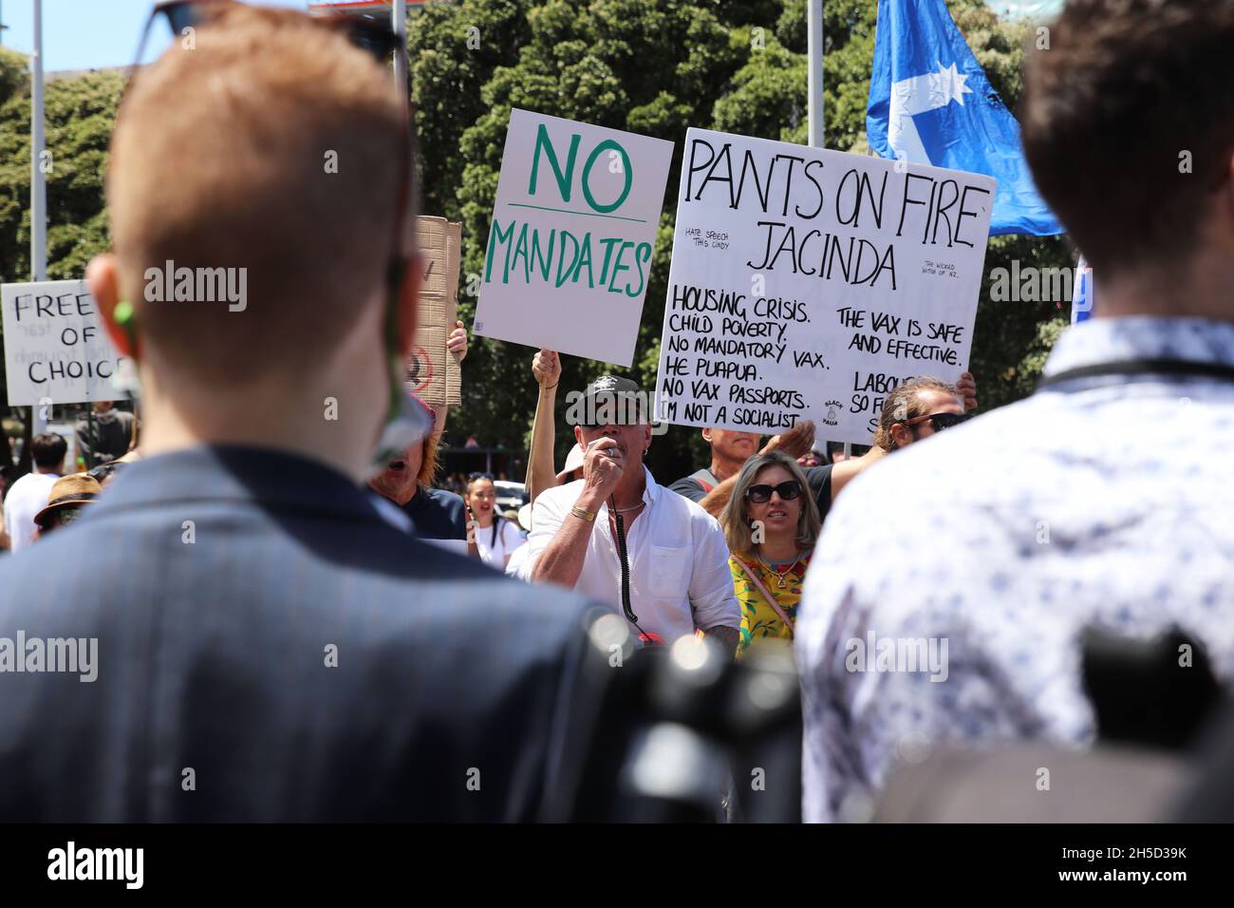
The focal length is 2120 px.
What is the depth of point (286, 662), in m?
2.46
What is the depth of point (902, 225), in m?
6.55
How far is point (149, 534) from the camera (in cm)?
248.5
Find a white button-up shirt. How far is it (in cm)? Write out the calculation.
Position in the image: (654, 556)
Edge pixels: (533, 512), (736, 598)
Size in the image = √((736 - 533)² + (598 - 512)²) = 220 px
Physical size ≈ 50.6 cm
Depth = focal length · physical size / size in the image = 2120 · 50.6 / 220 = 487.6 cm
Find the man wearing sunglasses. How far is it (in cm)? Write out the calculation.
Position in the image: (630, 531)
Edge pixels: (584, 393), (729, 652)
Size in the image = √((729 - 584)² + (652 - 393)²) = 297 px
Physical size ≈ 68.3 cm
Depth = focal length · physical size / size in the image = 2120 · 68.3 / 297 = 487.5 cm
